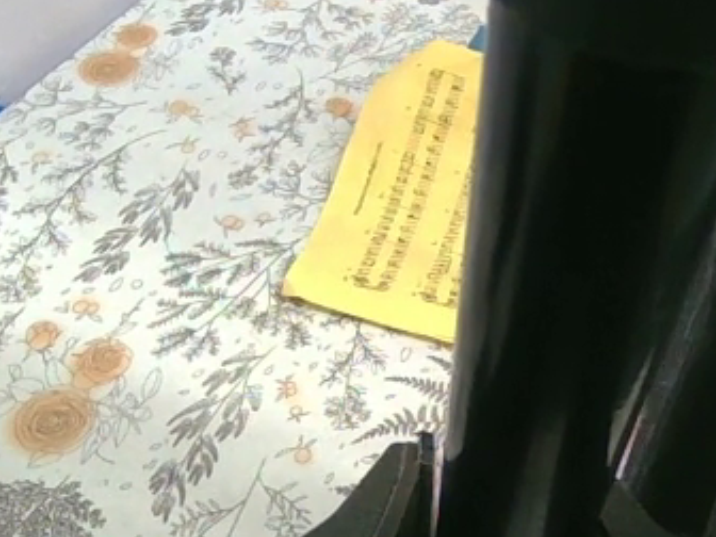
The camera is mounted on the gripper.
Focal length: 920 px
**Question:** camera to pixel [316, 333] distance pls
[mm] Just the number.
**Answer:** 525

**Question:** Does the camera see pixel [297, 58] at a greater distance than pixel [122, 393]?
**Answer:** Yes

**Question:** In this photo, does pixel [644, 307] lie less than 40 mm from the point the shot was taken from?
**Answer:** No

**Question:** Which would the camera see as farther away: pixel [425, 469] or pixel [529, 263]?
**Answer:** pixel [425, 469]

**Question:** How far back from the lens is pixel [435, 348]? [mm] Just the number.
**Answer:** 517

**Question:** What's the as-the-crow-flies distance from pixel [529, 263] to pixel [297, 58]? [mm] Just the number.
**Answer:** 644

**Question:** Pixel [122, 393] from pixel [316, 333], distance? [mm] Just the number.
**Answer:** 106

